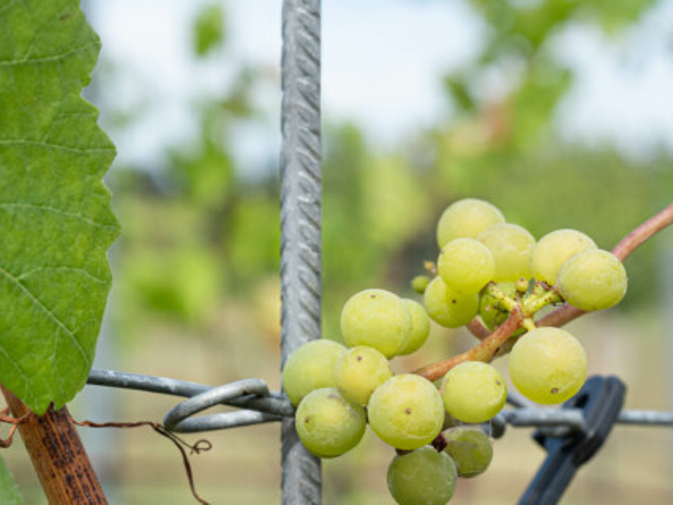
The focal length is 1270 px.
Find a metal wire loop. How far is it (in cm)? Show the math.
Position in the image: (215, 400)
Opposite edges: (163, 422), (269, 395)
Size in the image = √((269 - 163)² + (422 - 395)²) = 109 px
Physical size ≈ 2.2 cm
Distance from the camera = focal length · physical size / size in the image = 1270 · 2.2 / 109 = 25.6 cm
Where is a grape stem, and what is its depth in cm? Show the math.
Position in the image: (476, 351)
Opposite edges: (425, 377), (522, 317)
Size in the image = √((522 - 425)² + (377 - 317)²) = 114 px
Physical size ≈ 2.1 cm
Distance from the camera = focal length · physical size / size in the image = 1270 · 2.1 / 114 = 23.4 cm
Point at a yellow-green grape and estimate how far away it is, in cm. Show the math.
Position in the image: (548, 365)
Opposite edges: (518, 340), (579, 390)
Size in the image = √((579 - 518)² + (390 - 340)²) = 79 px
Physical size ≈ 1.4 cm
Distance from the camera = focal length · physical size / size in the image = 1270 · 1.4 / 79 = 22.5 cm
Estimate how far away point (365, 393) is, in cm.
23.6
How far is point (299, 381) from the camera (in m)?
0.25
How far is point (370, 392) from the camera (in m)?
0.24
